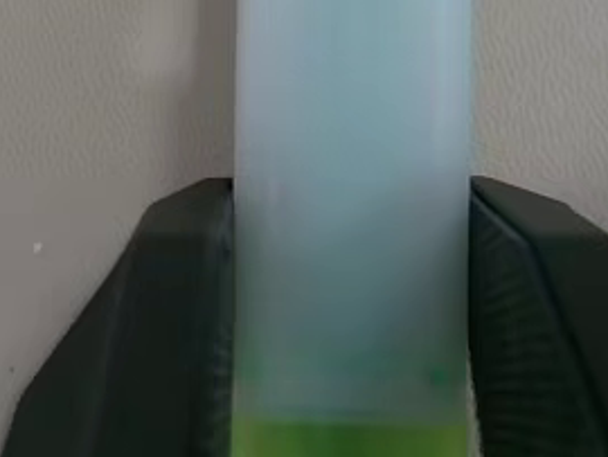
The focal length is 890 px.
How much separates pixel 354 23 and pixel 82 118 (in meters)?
0.033

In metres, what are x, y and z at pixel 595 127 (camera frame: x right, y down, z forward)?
(0.032, -0.011, 0.096)

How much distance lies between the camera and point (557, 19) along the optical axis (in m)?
0.095

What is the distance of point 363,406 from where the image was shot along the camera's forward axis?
9.2 centimetres

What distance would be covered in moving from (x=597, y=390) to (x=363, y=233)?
32 mm

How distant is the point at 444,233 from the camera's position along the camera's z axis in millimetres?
93

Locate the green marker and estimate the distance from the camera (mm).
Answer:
(354,55), 93 mm

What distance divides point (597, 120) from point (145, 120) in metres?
0.050

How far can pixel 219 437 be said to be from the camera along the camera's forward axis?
7.4 cm

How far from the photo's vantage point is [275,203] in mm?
94

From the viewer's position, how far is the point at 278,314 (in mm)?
93

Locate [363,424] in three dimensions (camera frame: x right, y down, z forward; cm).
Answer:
(0.6, 2.0, 9.2)

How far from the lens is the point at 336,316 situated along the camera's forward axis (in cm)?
9.2

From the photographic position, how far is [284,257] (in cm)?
9.3
